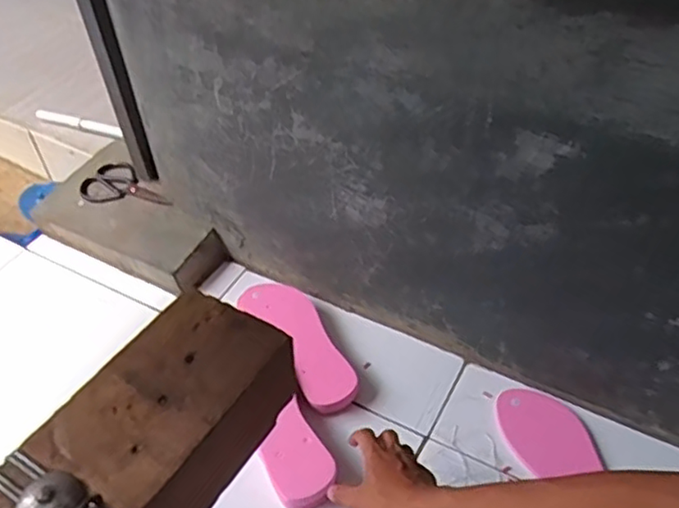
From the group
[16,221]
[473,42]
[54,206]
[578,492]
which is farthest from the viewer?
[16,221]

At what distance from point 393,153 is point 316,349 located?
0.304m

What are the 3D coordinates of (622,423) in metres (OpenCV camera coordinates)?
(0.358, 0.215, 0.813)

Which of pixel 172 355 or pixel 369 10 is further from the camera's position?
pixel 369 10

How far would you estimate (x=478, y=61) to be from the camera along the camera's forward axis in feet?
2.032

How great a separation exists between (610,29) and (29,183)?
4.410ft

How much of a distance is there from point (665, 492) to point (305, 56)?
1.818ft

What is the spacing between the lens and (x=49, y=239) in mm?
1144

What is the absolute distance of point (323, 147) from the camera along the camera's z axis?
2.643ft

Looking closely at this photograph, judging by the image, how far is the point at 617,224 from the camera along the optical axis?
64.7 cm

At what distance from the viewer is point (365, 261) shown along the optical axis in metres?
0.902

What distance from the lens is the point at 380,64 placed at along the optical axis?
682 millimetres

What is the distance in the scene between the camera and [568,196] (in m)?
0.660

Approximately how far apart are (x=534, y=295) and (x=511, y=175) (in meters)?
0.164

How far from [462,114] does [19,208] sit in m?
1.134

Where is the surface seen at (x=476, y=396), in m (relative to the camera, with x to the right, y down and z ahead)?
(0.186, 0.193, 0.868)

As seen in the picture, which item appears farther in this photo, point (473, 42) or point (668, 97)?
point (473, 42)

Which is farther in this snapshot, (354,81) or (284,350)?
(354,81)

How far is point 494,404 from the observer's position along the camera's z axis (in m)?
0.852

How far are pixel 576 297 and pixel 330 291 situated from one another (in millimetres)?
385

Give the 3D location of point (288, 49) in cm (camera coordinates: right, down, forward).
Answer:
(-5.9, -23.5, 73.7)

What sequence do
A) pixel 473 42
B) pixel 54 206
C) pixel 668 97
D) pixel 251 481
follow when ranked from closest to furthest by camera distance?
1. pixel 668 97
2. pixel 473 42
3. pixel 251 481
4. pixel 54 206

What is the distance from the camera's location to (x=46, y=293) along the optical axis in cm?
107.1
